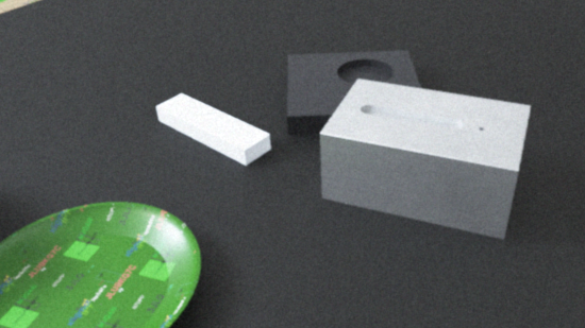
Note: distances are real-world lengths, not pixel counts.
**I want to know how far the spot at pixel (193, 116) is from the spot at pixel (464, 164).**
~24.6 centimeters

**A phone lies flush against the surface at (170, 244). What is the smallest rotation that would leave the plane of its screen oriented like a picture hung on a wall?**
~63 deg

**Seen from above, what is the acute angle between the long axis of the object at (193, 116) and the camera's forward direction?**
~46 deg

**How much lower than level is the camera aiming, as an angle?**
~36 deg

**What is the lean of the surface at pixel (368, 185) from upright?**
~0 deg

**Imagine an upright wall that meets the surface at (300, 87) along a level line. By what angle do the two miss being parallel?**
~90 deg

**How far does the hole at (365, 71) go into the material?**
~0.8 centimeters

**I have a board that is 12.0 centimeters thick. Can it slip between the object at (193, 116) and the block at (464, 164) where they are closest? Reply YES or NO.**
NO

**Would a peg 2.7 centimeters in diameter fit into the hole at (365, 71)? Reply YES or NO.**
YES

